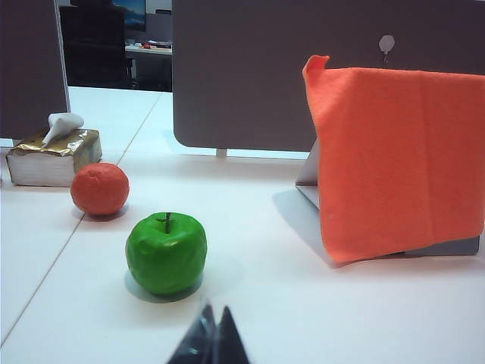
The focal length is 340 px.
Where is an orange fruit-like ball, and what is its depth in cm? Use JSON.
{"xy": [99, 189], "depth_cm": 44.3}
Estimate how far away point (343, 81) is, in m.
0.410
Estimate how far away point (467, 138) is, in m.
0.437
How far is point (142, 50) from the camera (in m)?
3.029
